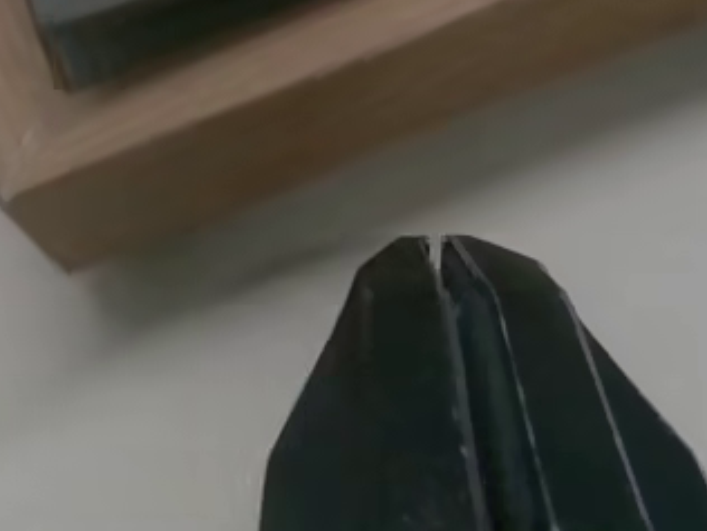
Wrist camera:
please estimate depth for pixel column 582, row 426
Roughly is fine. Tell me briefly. Roughly 6 cm.
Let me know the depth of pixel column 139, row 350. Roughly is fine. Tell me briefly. 11 cm or so.
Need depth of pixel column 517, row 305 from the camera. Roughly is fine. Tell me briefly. Roughly 7 cm.
